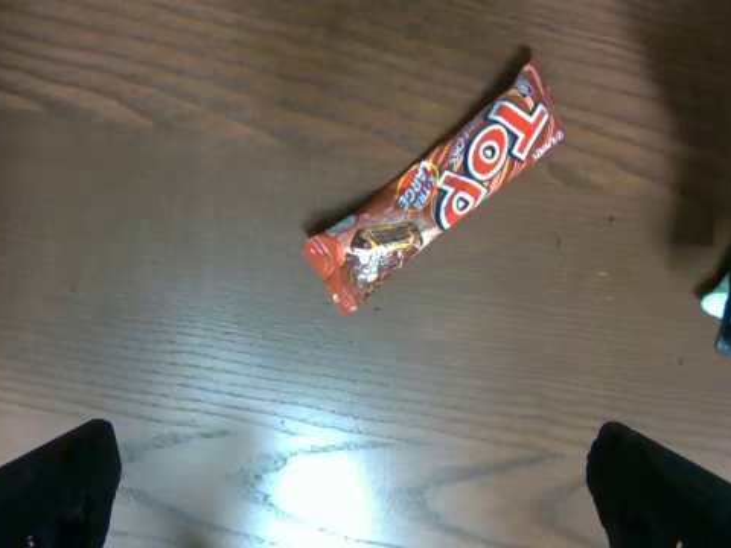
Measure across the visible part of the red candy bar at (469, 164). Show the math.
Real span ≈ 16.8 cm
Endpoints: (325, 280), (551, 99)
Span in the image = √((551 − 325)² + (280 − 99)²) = 290 px
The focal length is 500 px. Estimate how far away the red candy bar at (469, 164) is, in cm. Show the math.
Depth = focal length × real span ÷ span in the image = 500 × 16.8 ÷ 290 = 29.0 cm
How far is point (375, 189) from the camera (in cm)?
30.2
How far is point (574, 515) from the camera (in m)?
0.349
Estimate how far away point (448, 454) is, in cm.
33.2
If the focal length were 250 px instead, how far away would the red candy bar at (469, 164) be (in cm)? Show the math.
Depth = focal length × real span ÷ span in the image = 250 × 16.8 ÷ 290 = 14.5 cm
